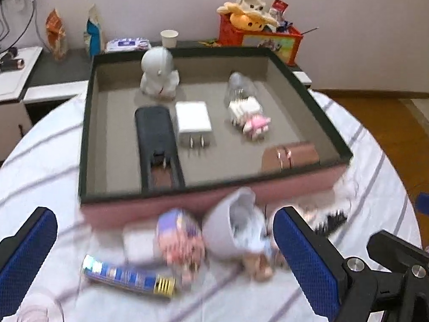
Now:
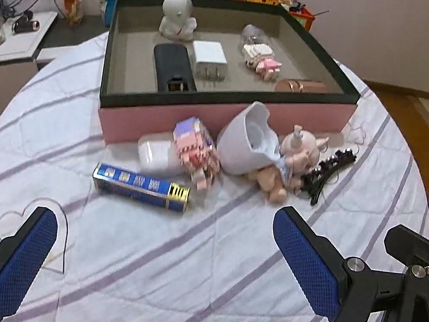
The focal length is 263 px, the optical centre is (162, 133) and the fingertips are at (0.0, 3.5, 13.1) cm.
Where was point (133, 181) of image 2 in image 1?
[120, 276]
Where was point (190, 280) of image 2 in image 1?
out of view
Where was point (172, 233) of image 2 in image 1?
[160, 319]
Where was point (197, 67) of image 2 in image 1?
[180, 137]
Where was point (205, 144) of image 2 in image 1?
[188, 240]
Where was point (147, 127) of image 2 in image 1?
[130, 216]
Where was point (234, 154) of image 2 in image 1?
[218, 243]
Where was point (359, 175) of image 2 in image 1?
[349, 236]
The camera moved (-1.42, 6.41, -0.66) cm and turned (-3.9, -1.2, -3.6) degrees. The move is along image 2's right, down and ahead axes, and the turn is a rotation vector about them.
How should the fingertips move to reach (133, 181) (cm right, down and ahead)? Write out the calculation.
Same point in image 1: (120, 276)
Lens distortion: too large to triangulate
Depth ≈ 20.6 cm
Right of the camera = (x − centre x) × depth ÷ focal length = (133 − 162) × 20.6 ÷ 263 = -2.3 cm
Down from the camera = (y − centre y) × depth ÷ focal length = (181 − 133) × 20.6 ÷ 263 = 3.8 cm
Offset = (right, down, depth) − fingertips = (-2.3, 3.8, 20.6) − (0.0, 3.5, 13.1) = (-2.3, 0.3, 7.5) cm
If I closed now, would that point be between the fingertips? no
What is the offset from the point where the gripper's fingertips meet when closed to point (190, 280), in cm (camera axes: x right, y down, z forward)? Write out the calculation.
Same point in image 1: out of view, so can't triangulate
Depth ≈ 17.0 cm
Right of the camera ≈ 2.0 cm
Down from the camera ≈ 10.7 cm
Offset = (right, down, depth) − fingertips = (2.0, 10.7, 17.0) − (0.0, 3.5, 13.1) = (2.0, 7.2, 3.9) cm
If I closed now, would that point be between the fingertips? no
